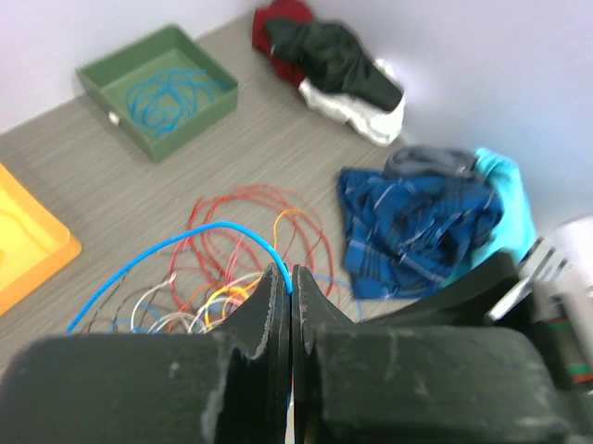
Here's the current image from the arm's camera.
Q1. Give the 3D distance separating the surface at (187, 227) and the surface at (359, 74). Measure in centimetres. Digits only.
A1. 38.0

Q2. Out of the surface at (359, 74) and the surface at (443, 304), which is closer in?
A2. surface at (443, 304)

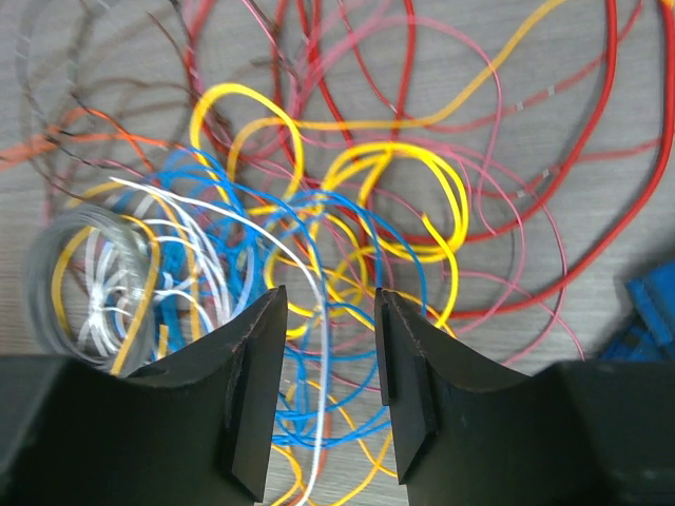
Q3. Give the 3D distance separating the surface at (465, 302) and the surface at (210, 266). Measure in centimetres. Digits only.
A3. 13.8

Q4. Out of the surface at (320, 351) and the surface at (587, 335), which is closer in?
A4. surface at (587, 335)

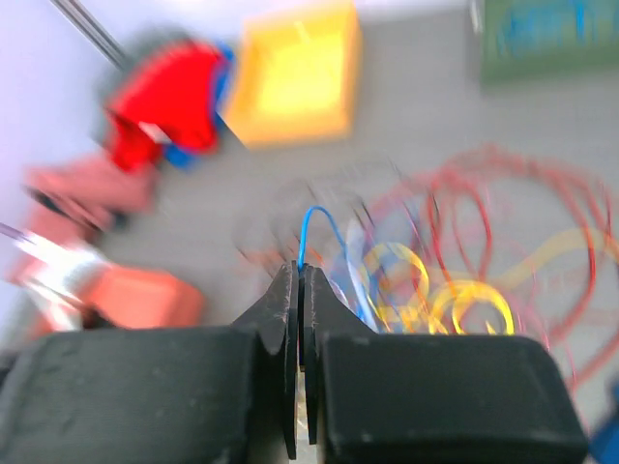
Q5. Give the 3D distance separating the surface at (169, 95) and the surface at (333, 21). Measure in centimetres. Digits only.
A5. 27.9

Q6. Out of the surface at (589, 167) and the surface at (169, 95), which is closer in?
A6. surface at (589, 167)

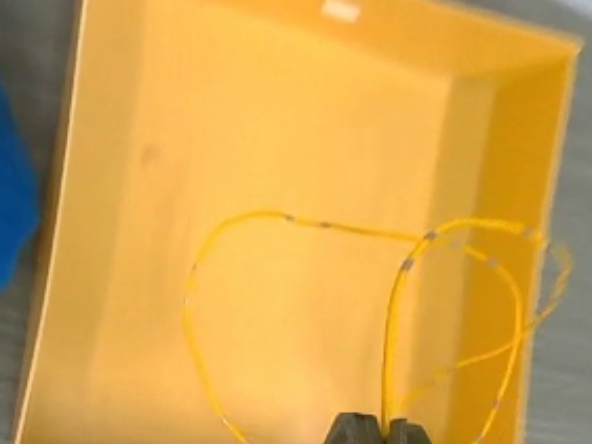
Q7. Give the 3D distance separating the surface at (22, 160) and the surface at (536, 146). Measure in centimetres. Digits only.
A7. 19.3

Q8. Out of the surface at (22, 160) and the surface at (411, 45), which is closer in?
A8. surface at (22, 160)

